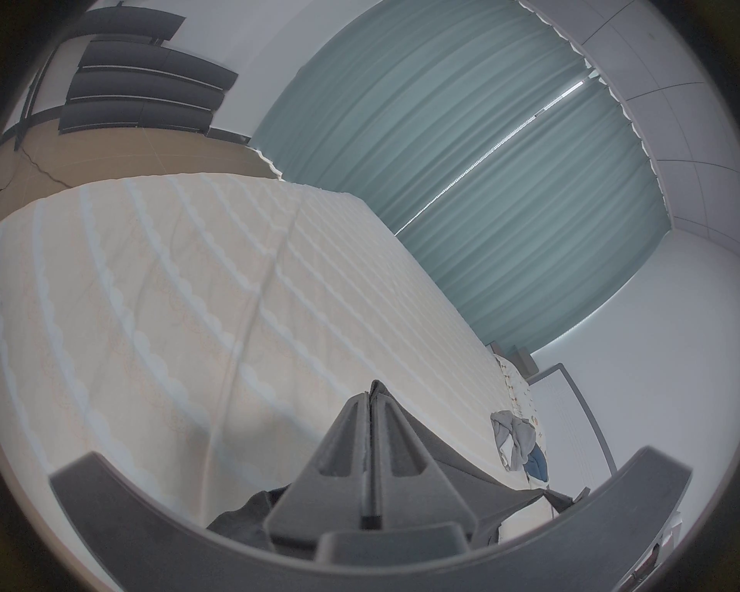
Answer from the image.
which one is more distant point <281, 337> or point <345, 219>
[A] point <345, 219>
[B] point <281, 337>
A
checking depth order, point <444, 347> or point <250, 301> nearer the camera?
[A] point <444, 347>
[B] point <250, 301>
B
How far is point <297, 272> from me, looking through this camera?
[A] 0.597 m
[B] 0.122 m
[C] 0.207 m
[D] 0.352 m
D
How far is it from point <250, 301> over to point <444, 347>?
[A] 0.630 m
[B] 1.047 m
A
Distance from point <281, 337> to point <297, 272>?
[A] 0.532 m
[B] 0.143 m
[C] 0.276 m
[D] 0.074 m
B
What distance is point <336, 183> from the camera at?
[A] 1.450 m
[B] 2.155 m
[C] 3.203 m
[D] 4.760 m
A
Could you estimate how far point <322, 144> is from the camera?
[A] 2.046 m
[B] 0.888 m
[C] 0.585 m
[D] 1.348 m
D
